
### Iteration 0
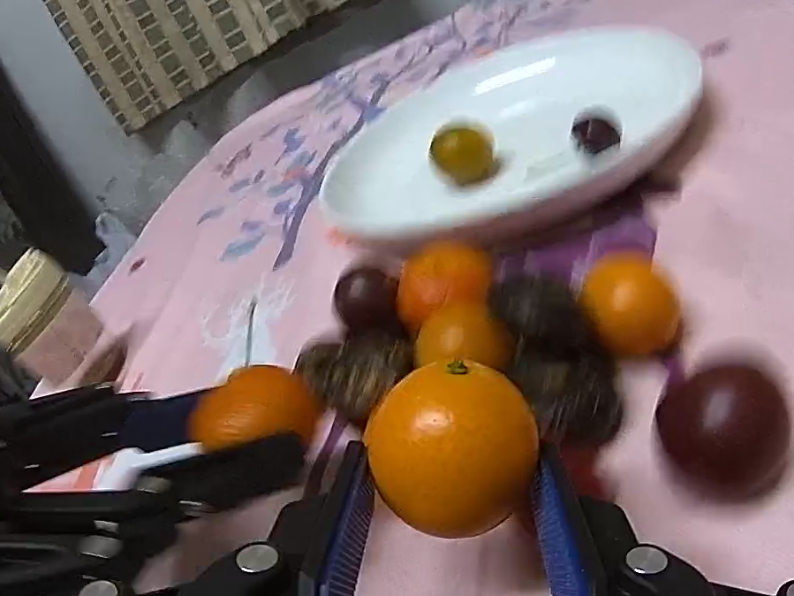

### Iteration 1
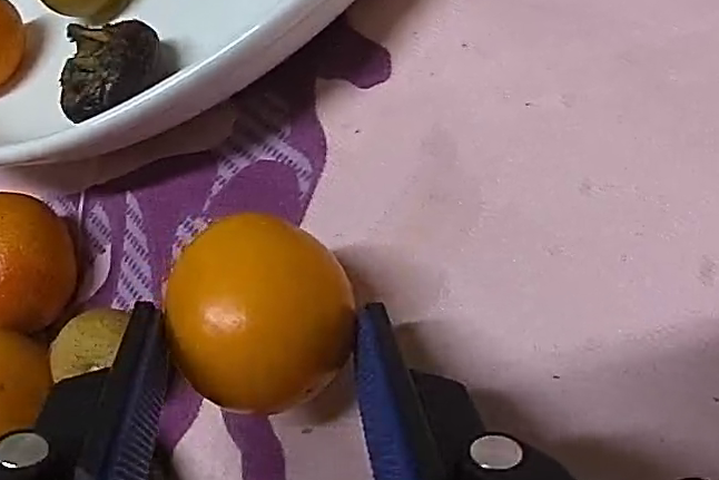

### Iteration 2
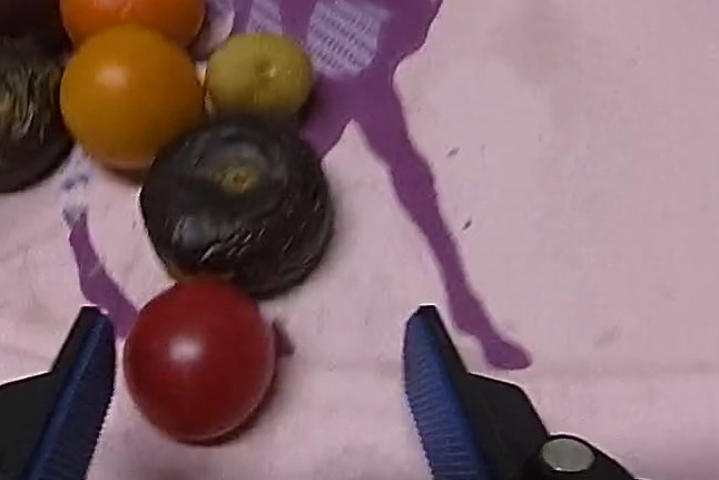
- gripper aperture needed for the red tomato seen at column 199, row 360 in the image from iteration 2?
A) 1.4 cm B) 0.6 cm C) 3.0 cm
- C
